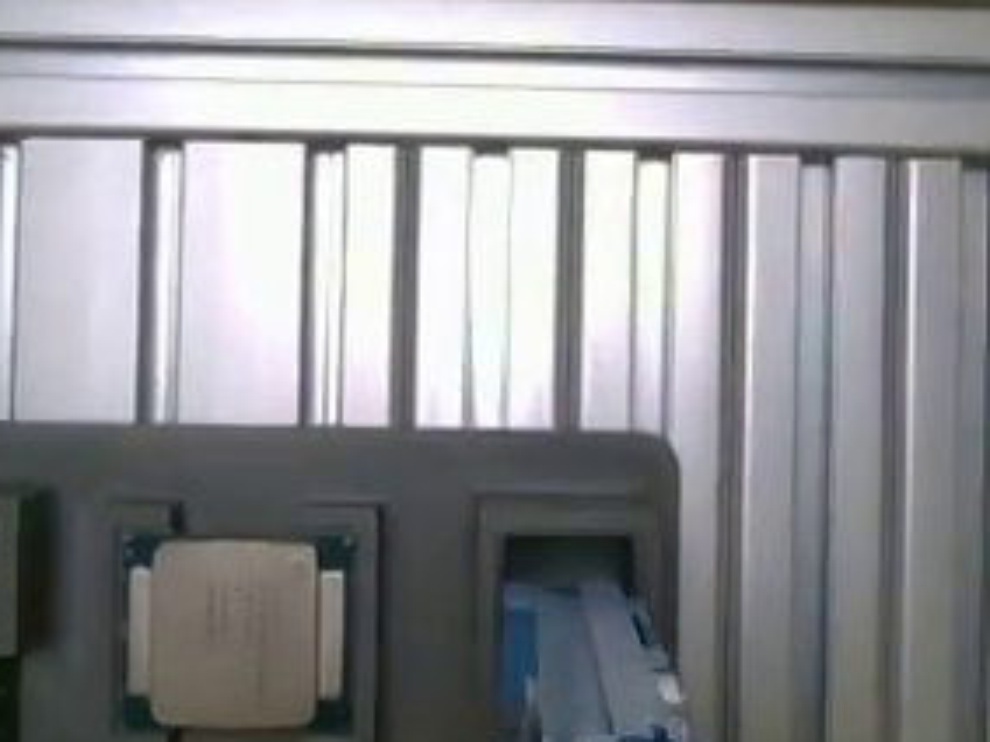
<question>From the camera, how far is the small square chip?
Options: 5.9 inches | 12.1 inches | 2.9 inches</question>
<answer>12.1 inches</answer>
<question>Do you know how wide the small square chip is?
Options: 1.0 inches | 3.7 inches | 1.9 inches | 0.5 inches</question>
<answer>1.9 inches</answer>
